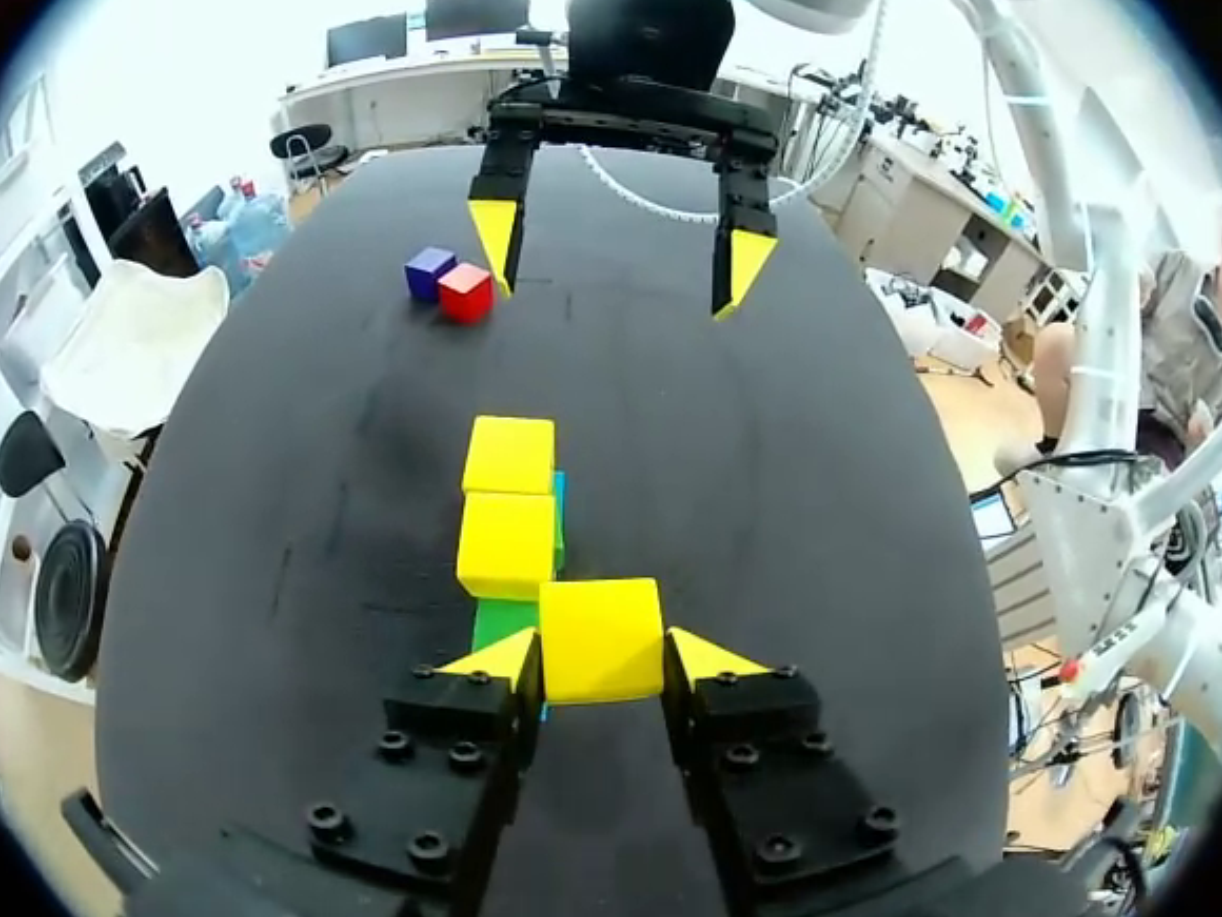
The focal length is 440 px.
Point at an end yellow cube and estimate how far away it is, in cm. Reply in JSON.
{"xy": [508, 458], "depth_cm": 15.7}
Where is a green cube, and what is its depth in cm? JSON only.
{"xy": [500, 616], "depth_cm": 15.4}
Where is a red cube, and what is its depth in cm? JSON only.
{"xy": [466, 287], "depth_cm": 29.1}
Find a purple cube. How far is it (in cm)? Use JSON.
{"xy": [435, 262], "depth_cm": 30.2}
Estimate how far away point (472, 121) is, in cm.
221.7
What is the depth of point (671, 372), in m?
0.307
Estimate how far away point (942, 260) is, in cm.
140.8
